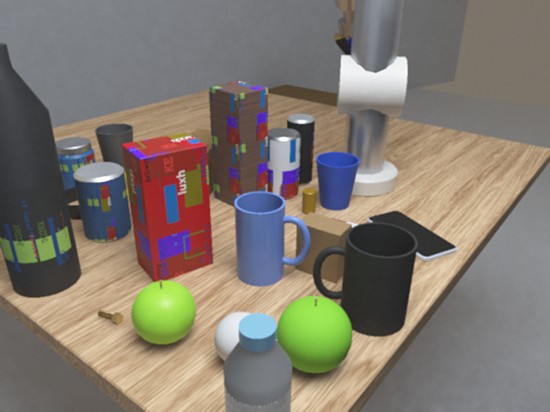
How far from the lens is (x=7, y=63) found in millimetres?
537

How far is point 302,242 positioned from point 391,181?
1.069ft

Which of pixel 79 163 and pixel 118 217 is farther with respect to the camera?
pixel 79 163

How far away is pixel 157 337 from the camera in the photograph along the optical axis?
52.8cm

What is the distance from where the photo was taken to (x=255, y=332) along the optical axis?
370 millimetres

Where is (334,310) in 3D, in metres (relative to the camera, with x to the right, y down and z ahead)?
(0.062, 0.109, 0.503)

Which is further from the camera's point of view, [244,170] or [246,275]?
[244,170]

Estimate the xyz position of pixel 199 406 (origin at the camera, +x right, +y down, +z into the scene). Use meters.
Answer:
(-0.075, 0.199, 0.479)

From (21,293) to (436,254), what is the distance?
0.582m

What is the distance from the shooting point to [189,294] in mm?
553

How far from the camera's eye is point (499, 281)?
75.82 inches

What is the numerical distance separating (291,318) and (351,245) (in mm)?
110

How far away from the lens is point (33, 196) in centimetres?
57.5

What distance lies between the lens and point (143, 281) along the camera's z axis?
66.7 centimetres

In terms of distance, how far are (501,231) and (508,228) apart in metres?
0.051

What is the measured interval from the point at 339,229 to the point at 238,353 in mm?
300

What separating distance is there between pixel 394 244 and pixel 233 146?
34.6 cm

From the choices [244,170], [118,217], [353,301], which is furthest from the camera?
[244,170]

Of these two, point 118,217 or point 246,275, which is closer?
point 246,275

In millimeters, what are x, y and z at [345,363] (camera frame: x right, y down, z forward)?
(78, 174, 533)

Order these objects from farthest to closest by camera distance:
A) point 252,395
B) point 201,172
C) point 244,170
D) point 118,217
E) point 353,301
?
1. point 244,170
2. point 118,217
3. point 201,172
4. point 353,301
5. point 252,395

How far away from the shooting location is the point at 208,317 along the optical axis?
0.600 meters

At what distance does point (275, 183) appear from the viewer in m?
0.884
